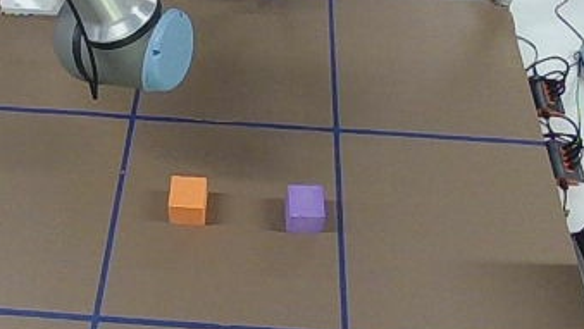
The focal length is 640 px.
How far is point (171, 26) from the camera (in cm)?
86.7
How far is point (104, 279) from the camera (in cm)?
105.7
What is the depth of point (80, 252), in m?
1.083
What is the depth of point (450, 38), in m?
1.370
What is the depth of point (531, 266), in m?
1.068
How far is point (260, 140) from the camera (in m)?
1.217
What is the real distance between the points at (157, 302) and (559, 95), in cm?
97.6
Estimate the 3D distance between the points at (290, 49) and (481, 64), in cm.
39.8
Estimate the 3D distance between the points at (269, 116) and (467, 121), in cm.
38.8
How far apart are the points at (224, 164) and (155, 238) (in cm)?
19.4
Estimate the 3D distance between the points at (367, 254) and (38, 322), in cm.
55.5
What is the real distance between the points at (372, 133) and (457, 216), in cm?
21.8
